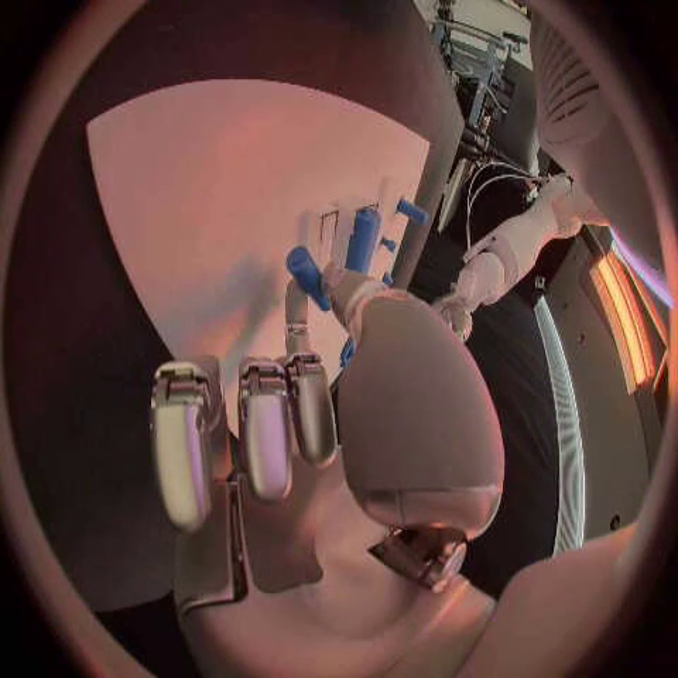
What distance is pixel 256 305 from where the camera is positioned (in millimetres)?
131

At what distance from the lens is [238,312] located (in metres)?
0.120

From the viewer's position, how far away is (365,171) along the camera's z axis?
0.151m

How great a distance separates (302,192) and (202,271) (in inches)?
2.99

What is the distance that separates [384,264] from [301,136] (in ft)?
0.833

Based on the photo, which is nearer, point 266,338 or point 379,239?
point 266,338

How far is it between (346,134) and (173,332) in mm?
160

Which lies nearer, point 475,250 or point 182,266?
point 182,266

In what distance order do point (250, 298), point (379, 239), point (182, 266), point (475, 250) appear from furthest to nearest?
point (475, 250)
point (379, 239)
point (250, 298)
point (182, 266)

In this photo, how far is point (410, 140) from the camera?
0.599 ft

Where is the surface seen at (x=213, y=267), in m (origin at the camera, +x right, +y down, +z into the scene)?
(-0.067, -0.031, 0.091)

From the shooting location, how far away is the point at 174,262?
0.232ft

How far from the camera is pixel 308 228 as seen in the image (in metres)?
0.135

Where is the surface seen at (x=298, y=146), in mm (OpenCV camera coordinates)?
(-21, -93, 93)

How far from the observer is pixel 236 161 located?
0.072m

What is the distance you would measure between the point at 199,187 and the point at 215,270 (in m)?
0.038

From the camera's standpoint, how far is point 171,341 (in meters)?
0.085

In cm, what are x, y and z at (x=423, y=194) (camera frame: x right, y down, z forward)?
(19.6, -25.3, 34.8)

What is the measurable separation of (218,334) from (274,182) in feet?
0.278

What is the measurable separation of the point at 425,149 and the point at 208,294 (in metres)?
0.349

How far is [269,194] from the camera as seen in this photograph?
0.314 feet

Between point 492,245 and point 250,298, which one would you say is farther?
point 492,245

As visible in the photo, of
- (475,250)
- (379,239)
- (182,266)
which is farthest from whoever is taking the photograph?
(475,250)
